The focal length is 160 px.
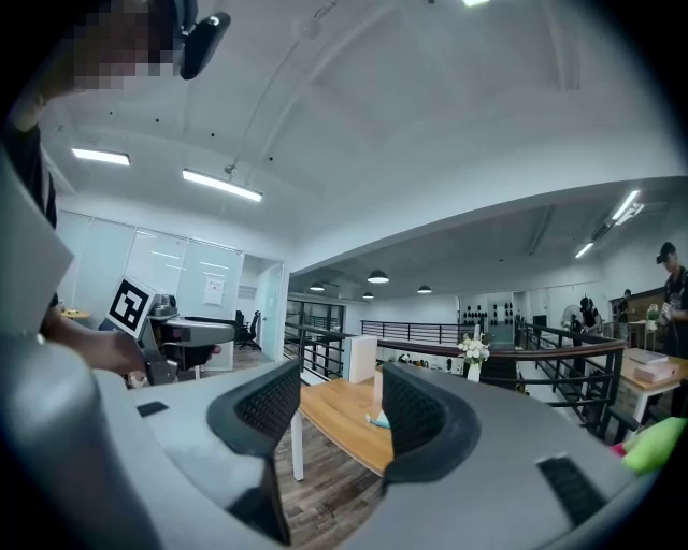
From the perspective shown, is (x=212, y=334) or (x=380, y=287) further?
(x=380, y=287)

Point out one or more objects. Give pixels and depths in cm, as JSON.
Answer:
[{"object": "pouch", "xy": [380, 420], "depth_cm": 58.3}]

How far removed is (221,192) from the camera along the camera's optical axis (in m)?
2.446

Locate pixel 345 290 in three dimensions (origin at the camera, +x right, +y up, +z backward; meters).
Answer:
(0.096, -0.424, -6.561)

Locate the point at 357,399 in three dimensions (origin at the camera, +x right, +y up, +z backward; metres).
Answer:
(0.083, -0.693, -0.821)

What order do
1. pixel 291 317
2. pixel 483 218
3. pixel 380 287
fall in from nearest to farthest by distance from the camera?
pixel 483 218 → pixel 291 317 → pixel 380 287

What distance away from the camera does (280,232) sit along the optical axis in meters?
3.453

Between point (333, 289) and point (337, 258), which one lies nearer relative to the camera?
point (337, 258)

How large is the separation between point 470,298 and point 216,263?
8221 millimetres

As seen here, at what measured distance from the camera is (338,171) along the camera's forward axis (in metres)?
2.534

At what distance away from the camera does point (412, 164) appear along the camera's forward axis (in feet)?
5.369

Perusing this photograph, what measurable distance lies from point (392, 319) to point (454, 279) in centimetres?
311.9

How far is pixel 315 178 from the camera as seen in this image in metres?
2.697

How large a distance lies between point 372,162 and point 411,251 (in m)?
3.298

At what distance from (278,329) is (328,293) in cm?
312.5

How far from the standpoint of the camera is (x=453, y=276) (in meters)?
5.250

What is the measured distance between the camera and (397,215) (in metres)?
1.720

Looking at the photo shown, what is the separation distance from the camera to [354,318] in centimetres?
741.0
